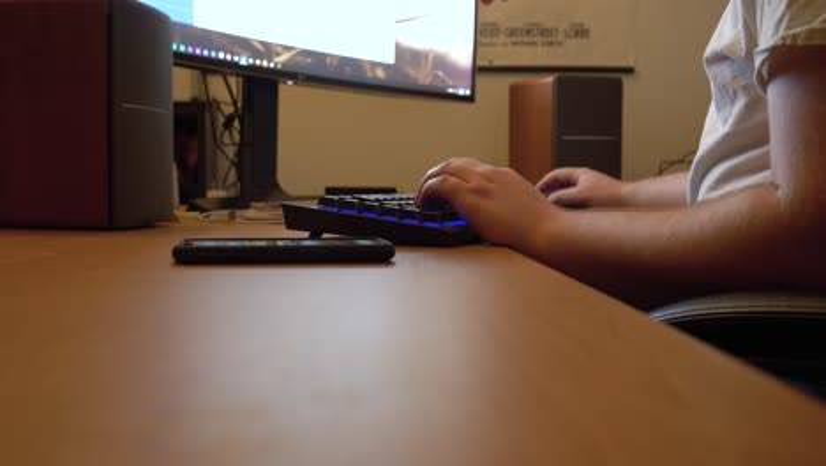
Q: The monitor stand or the black keyboard at (380,219): which one is nearer the camera?
A: The black keyboard
Q: I'd like to know the distance between the monitor stand at (255,150) and the black keyboard at (380,219). Use feet.
A: About 1.6 feet
Q: What depth would a depth sensor at the camera report for the spot at (390,16) in feet?
A: About 4.8 feet
Q: How far is the spot at (572,180) from where the picture was taken in feet?
A: About 4.3 feet
